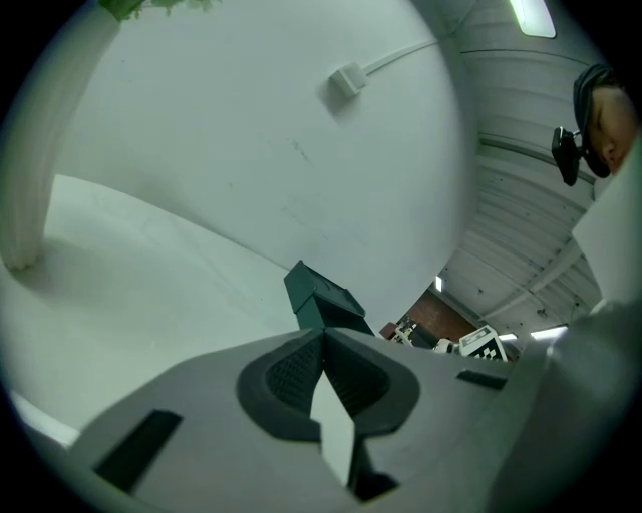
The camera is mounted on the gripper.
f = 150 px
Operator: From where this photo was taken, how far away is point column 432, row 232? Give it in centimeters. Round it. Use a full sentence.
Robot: Relative to the camera, point column 432, row 232 sits at a depth of 96 centimeters.
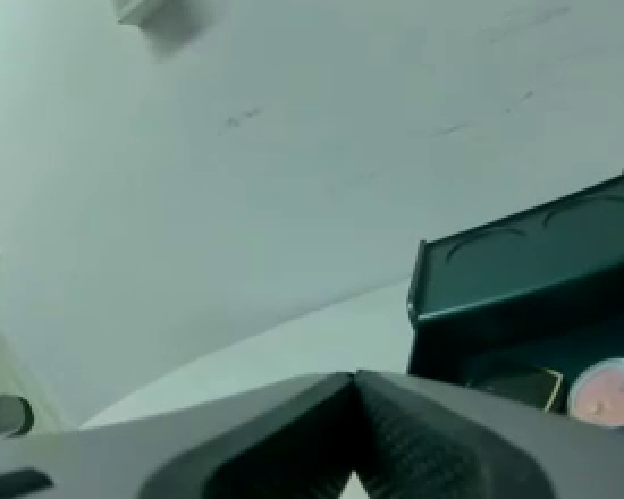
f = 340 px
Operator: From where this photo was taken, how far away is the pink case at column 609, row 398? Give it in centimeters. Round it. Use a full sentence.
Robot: Relative to the camera, the pink case at column 609, row 398 sits at a depth of 16 centimeters.
